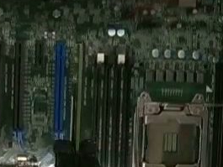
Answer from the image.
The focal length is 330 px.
Please report the distance between the lens and the CPU socket at pixel (173, 139). [cm] Digits only. 36.3
How far is the spot at (73, 154) from where the picture was taken, in cm? Digits only. 13.6
Tell me the distance from the camera to the spot at (197, 48). [cm] Digits only. 35.8
Can you tell how far the spot at (84, 7) is from the camera, in cm? Digits only. 33.3
